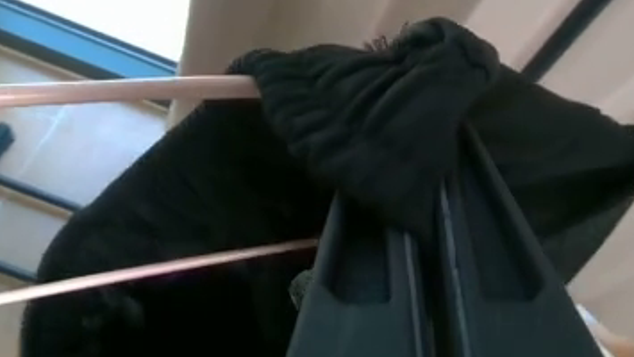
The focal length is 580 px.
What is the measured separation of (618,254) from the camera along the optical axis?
1114 mm

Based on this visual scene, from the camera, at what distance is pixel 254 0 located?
87.8 centimetres

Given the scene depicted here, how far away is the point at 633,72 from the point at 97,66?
111.9cm

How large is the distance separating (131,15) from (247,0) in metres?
0.556

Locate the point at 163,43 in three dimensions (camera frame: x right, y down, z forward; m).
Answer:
(-0.358, -0.321, 1.371)

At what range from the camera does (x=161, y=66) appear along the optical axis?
1.395m

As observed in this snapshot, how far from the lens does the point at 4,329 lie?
1.090 meters

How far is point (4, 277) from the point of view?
112.6cm

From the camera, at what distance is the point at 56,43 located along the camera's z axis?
1.346 meters

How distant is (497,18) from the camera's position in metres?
0.718

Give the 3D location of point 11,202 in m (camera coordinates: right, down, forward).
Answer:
(-0.603, 0.045, 1.196)

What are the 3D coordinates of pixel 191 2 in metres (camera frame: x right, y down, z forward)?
(-0.180, -0.258, 0.843)

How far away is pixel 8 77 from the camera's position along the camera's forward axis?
1.342 metres

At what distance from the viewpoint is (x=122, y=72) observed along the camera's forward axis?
4.466 feet
